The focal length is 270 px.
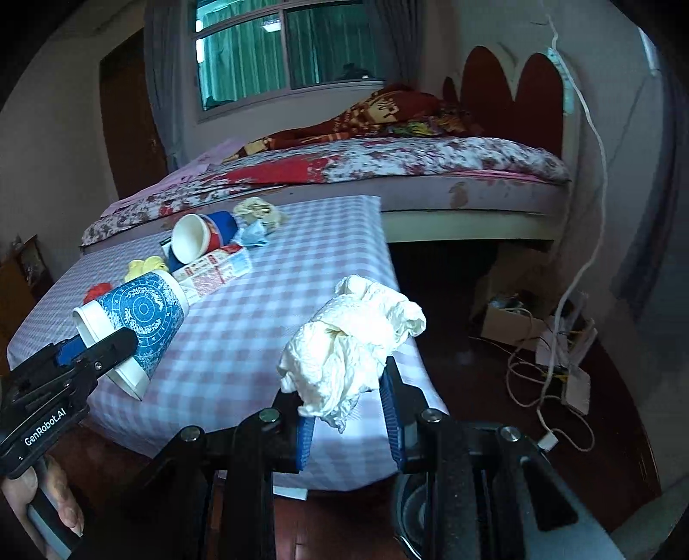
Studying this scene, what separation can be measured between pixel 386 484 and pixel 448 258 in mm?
912

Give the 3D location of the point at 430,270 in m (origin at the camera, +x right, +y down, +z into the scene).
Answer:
(0.348, -0.110, 1.056)

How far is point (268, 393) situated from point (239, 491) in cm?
15.3

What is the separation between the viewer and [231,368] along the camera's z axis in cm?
21.6

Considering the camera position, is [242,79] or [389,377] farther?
[242,79]

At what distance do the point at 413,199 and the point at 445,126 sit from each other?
82.7cm

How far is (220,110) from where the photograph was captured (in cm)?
160.0

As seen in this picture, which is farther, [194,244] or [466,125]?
[466,125]

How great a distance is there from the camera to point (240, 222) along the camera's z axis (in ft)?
1.369

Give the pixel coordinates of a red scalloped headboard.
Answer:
[538, 104]

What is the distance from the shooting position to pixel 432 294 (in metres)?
0.939

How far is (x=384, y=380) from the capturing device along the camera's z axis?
104 mm

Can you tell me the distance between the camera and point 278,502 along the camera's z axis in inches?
17.14

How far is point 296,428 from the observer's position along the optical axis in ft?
0.253

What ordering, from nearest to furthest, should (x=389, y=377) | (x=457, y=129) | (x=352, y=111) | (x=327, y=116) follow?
(x=389, y=377)
(x=457, y=129)
(x=352, y=111)
(x=327, y=116)

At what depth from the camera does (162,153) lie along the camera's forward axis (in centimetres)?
165.2

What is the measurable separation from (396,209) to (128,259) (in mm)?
731

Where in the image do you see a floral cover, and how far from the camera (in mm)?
[388, 168], 605 mm

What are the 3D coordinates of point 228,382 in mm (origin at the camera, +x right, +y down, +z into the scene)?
(-102, 74, 203)
